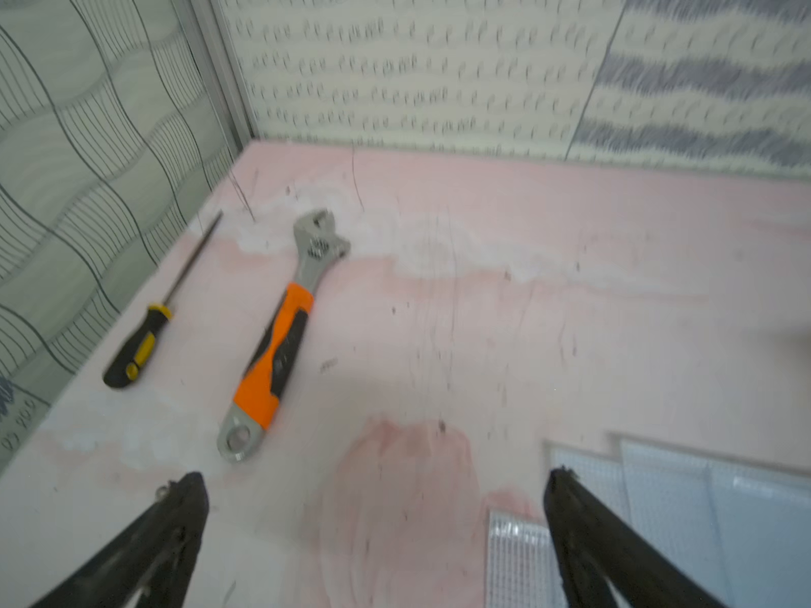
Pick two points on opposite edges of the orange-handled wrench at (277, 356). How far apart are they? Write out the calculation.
Real span ≈ 20.2 cm
Edges: (239, 461), (330, 212)
Apparent span = sqrt((330 - 239)^2 + (461 - 212)^2) = 265 px
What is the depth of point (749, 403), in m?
0.201
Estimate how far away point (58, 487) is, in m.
0.197
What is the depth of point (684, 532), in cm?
16.6
